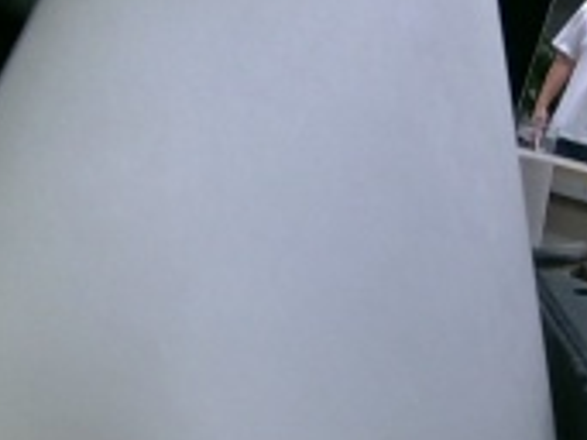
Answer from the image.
The cup at (204, 259) sits 2.7 inches from the camera.
The spot at pixel (413, 355) lies at roughly 2.7 inches from the camera.
From the look of it, the spot at pixel (187, 225) is 2.7 inches from the camera.
The picture puts the spot at pixel (114, 342) at a depth of 2.5 inches.
The 3D distance between the spot at pixel (114, 342) and the spot at pixel (187, 225) comes to 0.5 inches.
The z-distance from the camera to the spot at pixel (255, 297) is 2.6 inches.
